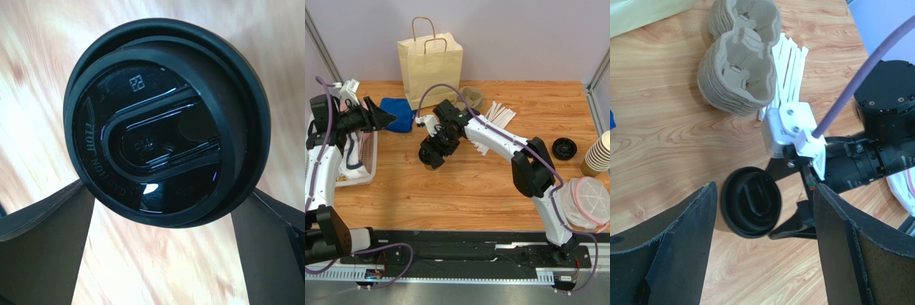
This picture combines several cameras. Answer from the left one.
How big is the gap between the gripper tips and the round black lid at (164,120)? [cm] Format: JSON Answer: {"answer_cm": 5.7}
